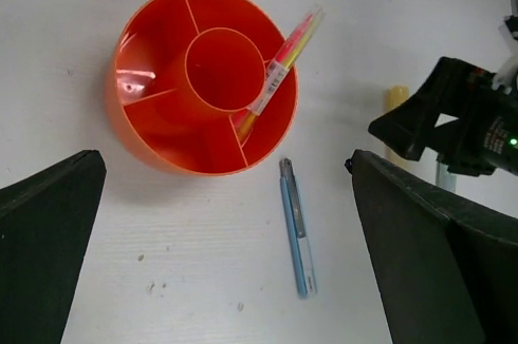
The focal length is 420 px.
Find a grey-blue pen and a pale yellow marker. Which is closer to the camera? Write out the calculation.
Grey-blue pen: pixel (301, 260), depth ≈ 41.8 cm
Pale yellow marker: pixel (395, 94), depth ≈ 50.6 cm
Depths: 41.8 < 50.6
Answer: grey-blue pen
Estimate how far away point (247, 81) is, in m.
0.314
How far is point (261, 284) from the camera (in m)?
0.403
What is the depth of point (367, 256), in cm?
46.3
